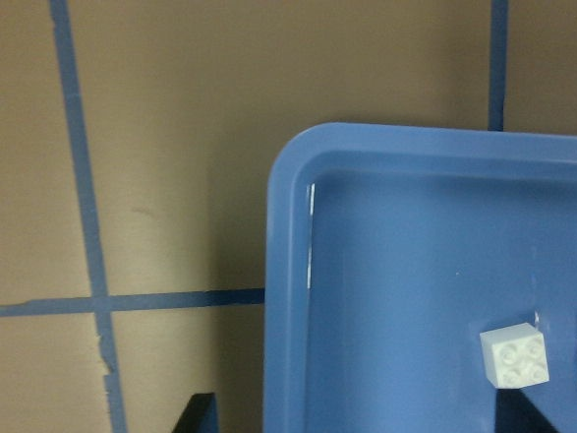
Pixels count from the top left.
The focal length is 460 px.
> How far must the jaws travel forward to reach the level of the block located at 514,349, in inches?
4 inches
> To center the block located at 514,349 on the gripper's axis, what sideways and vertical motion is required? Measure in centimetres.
Right: 11 centimetres and down: 2 centimetres
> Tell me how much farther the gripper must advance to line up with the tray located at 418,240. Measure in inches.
5 inches
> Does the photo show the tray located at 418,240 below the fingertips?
No
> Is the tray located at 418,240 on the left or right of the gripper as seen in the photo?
Right
